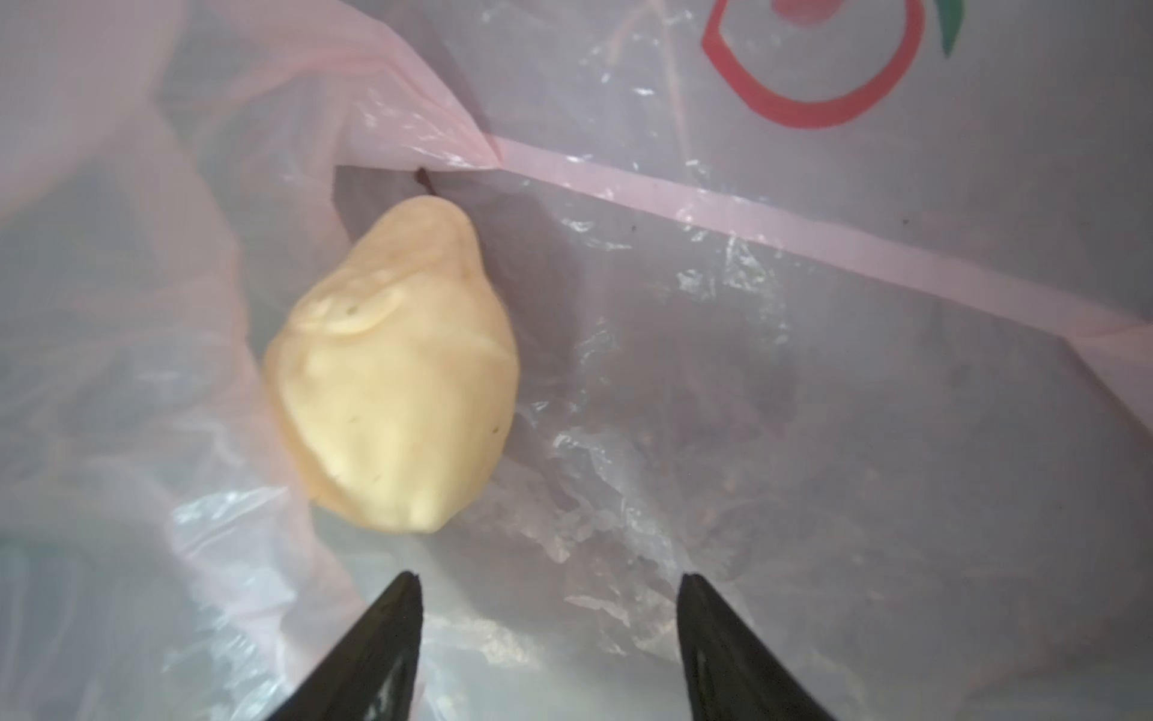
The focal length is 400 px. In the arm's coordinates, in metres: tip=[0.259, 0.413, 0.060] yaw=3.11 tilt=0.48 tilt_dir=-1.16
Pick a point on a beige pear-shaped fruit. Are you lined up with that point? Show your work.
Beige pear-shaped fruit: pixel (374, 324)
Going straight down, the gripper lands at: (587, 511)
Offset right in the image ≈ -0.044 m
Offset up in the image ≈ 0.059 m
Image right, in the arm's axes = (cos(yaw), sin(yaw)) = (cos(3.11), sin(3.11)) = (-1.000, 0.032)
Image up, in the arm's axes = (-sin(yaw), cos(yaw)) = (-0.032, -1.000)
Move = offset right · image right + offset up · image up = -0.044 · (-1.000, 0.032) + 0.059 · (-0.032, -1.000) = (0.042, -0.060) m
New position = tip + move = (0.259, 0.413) + (0.042, -0.060) = (0.301, 0.353) m
Distance to move = √(0.042² + (-0.060)²) = 0.073 m
Lined up (within 0.02 m)? 0.073 ≥ 0.02, so no
